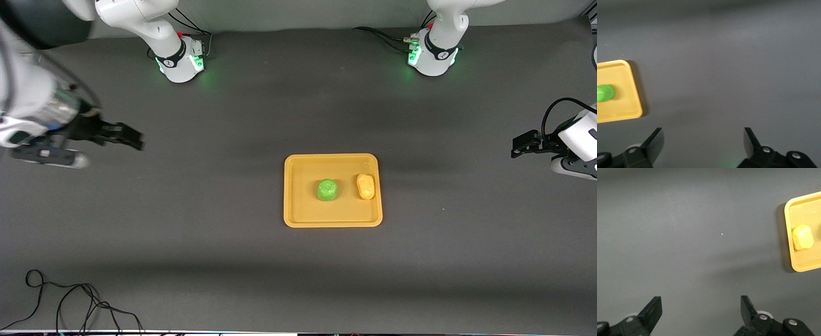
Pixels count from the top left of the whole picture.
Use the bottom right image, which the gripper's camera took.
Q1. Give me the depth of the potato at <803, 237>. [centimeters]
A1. 44.5 centimetres

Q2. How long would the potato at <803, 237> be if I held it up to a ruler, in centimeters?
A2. 8.4 centimetres

